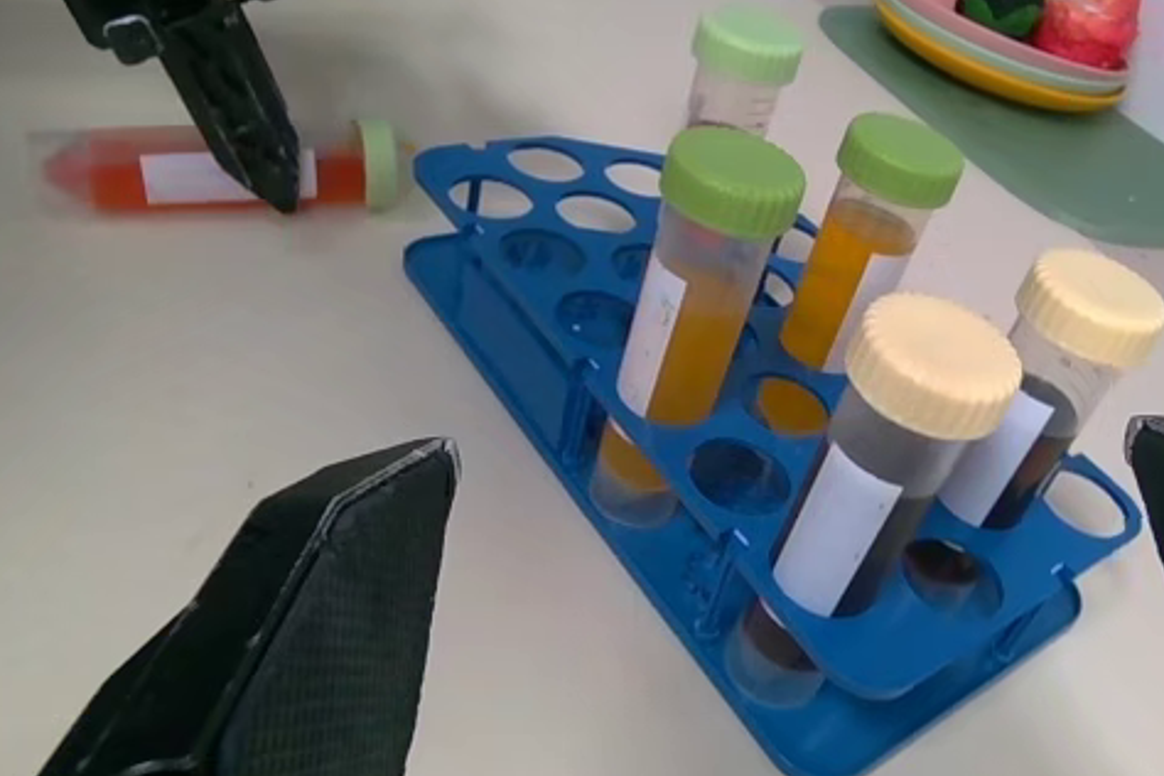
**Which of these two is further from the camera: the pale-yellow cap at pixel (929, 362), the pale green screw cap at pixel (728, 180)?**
the pale green screw cap

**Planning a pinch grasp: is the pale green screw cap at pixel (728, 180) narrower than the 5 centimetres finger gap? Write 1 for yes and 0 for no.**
1

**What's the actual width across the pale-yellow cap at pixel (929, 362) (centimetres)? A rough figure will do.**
3 centimetres

